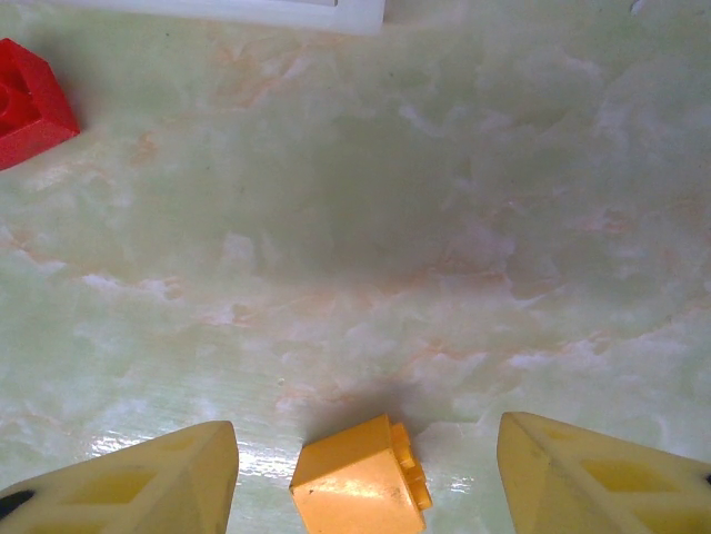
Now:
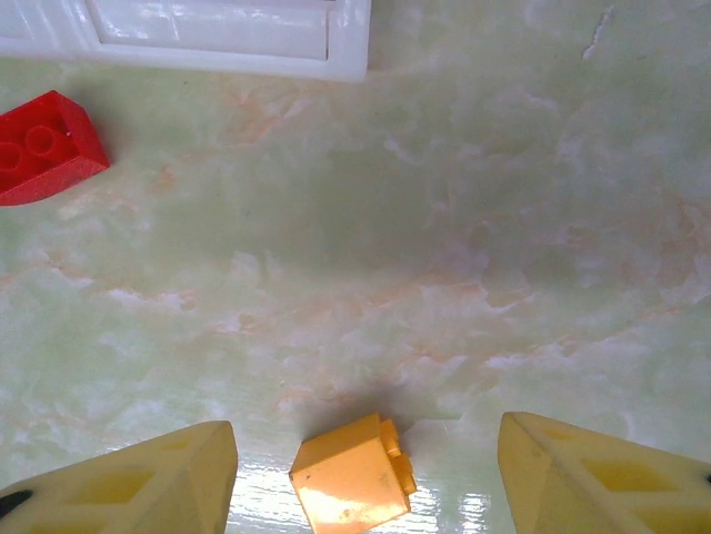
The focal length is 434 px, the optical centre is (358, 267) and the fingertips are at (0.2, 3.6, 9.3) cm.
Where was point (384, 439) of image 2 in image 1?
[397, 449]
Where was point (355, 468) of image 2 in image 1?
[364, 480]
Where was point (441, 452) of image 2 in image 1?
[457, 457]
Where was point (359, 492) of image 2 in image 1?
[368, 506]
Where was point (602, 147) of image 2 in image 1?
[648, 118]
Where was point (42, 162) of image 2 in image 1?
out of view
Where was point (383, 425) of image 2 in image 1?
[395, 431]
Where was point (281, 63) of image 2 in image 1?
[281, 10]
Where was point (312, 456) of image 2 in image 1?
[316, 466]
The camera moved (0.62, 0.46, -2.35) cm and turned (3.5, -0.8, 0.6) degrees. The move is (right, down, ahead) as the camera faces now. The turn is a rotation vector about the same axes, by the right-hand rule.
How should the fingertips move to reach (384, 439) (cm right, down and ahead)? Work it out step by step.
Match in image 1: (397, 449)
Lens distortion: small
Without the rotation = (397, 449) rotated by (-3.5, 0.8, -0.6) degrees = (406, 481)
Shift in y = 481 - 439 = 42 px
Pixels from centre = 481 - 267 = 214 px
Depth = (focal length × move down - pixels from centre × move ahead) / shift = (434 × 0.46 - 214 × (-2.35)) / 42 = (199.64 - (-502.9)) / 42 = 702.54 / 42 = 16.7 cm
Right of the camera = (x - centre x) × depth / focal length = (384 - 358) × 16.7 / 434 = 1.0 cm
Down from the camera = (y - centre y) × depth / focal length = (439 - 267) × 16.7 / 434 = 6.6 cm
Offset = (right, down, depth) - fingertips = (1.0, 6.6, 16.7) - (0.2, 3.6, 9.3) = (0.8, 3.0, 7.4) cm
Between the fingers? no
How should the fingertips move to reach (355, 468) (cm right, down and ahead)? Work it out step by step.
Match in image 1: (364, 480)
Lens distortion: small
Without the rotation = (364, 480) rotated by (-3.5, 0.8, -0.6) degrees = (373, 514)
Shift in y = 514 - 468 = 46 px
Pixels from centre = 514 - 267 = 247 px
Depth = (focal length × move down - pixels from centre × move ahead) / shift = (434 × 0.46 - 247 × (-2.35)) / 46 = (199.64 - (-580.45)) / 46 = 780.09 / 46 = 17.0 cm
Right of the camera = (x - centre x) × depth / focal length = (355 - 358) × 17.0 / 434 = -0.1 cm
Down from the camera = (y - centre y) × depth / focal length = (468 - 267) × 17.0 / 434 = 7.9 cm
Offset = (right, down, depth) - fingertips = (-0.1, 7.9, 17.0) - (0.2, 3.6, 9.3) = (-0.3, 4.3, 7.7) cm
Between the fingers? no
